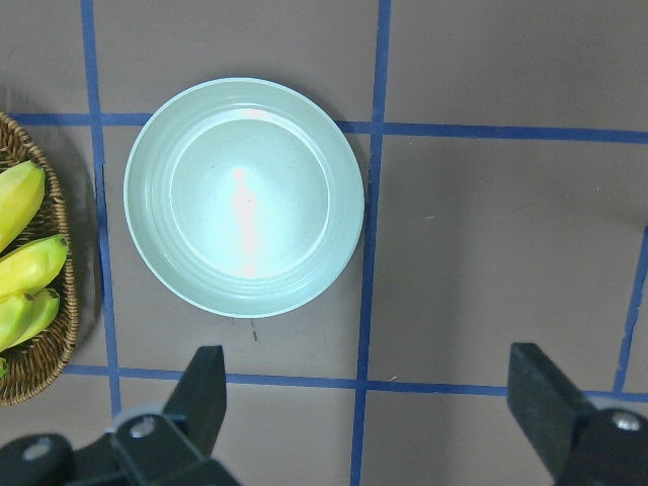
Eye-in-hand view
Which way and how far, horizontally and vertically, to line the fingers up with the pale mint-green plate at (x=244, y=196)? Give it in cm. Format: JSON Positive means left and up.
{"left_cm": 9.2, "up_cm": 2.5}

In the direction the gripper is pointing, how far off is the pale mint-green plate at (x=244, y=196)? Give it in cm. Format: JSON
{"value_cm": 25.5}

